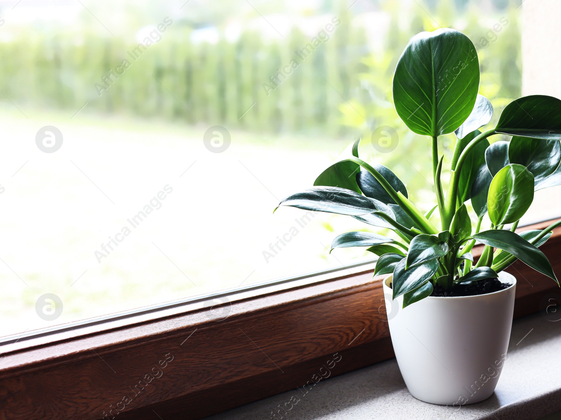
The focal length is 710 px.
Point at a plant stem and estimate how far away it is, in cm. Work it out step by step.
Position in the image: (459, 168)
Edges: (445, 211), (486, 130)
Size in the image = sqrt((486 - 445)**2 + (211 - 130)**2) = 91 px
True size ~ 9.8 cm
Distance = focal length * true size / size in the image = 710 * 9.8 / 91 = 76.5 cm
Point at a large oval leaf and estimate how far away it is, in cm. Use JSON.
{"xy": [547, 120], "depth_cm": 70.6}
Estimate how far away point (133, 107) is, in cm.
80.4
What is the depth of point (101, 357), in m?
0.766
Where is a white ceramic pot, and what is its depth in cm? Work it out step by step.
Position in the image: (452, 343)
Edges: (397, 361), (511, 322)
Size in the image = sqrt((511 - 397)**2 + (361 - 322)**2) = 120 px
True size ~ 13.4 cm
Distance = focal length * true size / size in the image = 710 * 13.4 / 120 = 79.3 cm
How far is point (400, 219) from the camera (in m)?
0.792
